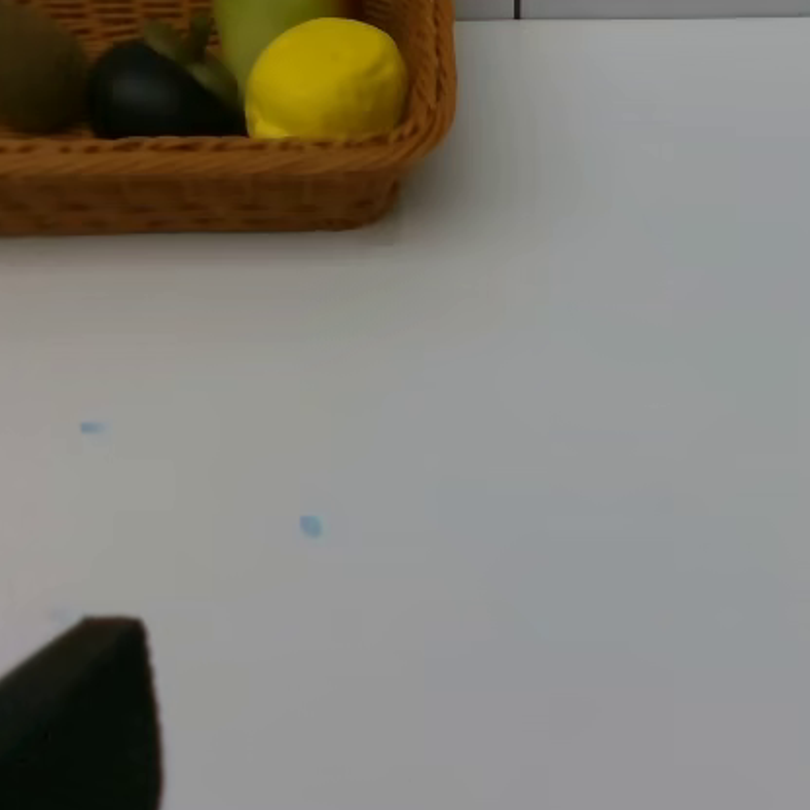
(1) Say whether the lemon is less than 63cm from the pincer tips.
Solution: yes
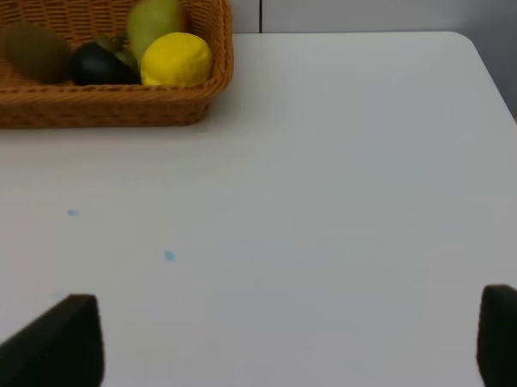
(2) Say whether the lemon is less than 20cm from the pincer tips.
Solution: no
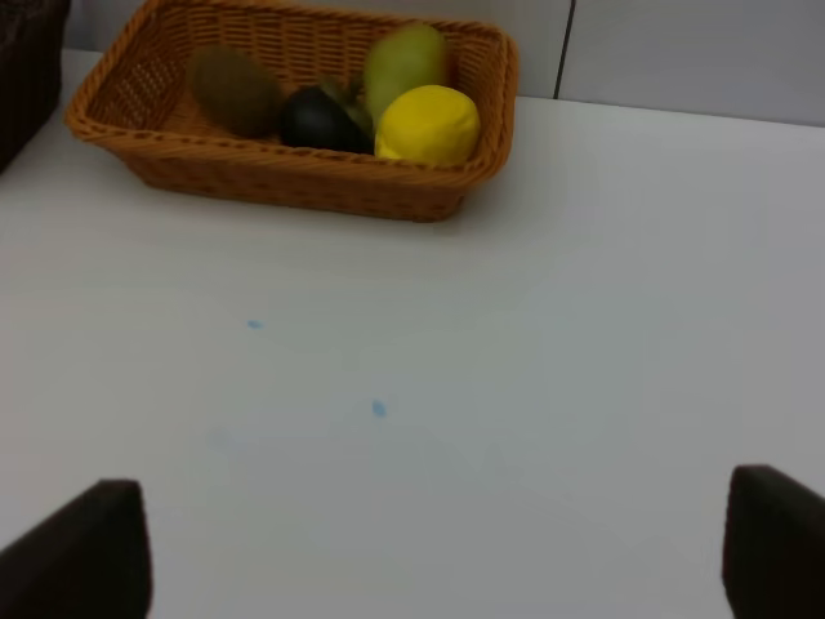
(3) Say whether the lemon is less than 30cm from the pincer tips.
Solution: no
